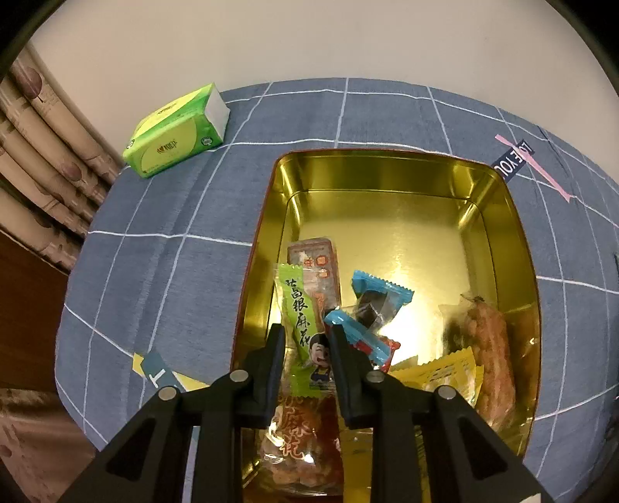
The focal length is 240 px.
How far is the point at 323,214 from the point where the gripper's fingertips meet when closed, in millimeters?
98

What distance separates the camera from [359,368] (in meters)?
0.081

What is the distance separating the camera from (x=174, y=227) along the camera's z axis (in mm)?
215

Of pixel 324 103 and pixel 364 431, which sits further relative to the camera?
pixel 324 103

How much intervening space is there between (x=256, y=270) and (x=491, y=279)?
0.571 feet

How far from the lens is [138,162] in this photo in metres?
0.234

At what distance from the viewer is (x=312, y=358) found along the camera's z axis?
0.105m

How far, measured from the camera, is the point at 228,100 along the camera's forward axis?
310mm

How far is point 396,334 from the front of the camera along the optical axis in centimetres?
14.6

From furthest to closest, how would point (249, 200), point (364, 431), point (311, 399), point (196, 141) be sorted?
point (196, 141) → point (249, 200) → point (311, 399) → point (364, 431)

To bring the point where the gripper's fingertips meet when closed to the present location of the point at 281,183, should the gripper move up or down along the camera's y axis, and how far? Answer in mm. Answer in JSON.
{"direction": "up", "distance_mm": 96}

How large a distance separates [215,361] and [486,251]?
0.231 metres

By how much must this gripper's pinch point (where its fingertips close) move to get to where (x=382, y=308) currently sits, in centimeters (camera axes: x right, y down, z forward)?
(4.4, -1.1, 0.0)

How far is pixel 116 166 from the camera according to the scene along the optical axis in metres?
0.545

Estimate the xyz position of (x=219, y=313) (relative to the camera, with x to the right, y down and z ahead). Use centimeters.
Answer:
(-6.6, 3.5, 17.3)

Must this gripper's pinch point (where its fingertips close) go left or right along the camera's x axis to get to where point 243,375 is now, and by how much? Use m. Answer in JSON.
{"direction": "left", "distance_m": 0.022}

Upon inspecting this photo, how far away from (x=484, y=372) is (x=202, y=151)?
34.6cm

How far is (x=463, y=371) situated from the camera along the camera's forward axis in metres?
0.080

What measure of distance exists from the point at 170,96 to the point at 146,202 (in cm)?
30.6

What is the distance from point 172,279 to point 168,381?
0.091 m

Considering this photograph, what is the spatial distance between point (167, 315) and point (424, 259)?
21.4cm

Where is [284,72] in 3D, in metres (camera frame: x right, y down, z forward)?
(-0.034, -0.317, 0.291)

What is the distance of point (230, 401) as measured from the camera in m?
0.063

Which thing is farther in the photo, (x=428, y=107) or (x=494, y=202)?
(x=428, y=107)

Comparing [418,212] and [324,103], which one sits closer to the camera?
[418,212]

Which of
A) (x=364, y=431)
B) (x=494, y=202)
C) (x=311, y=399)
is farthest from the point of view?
(x=494, y=202)

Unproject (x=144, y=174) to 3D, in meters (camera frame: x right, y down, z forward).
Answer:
(-0.224, -0.129, 0.257)
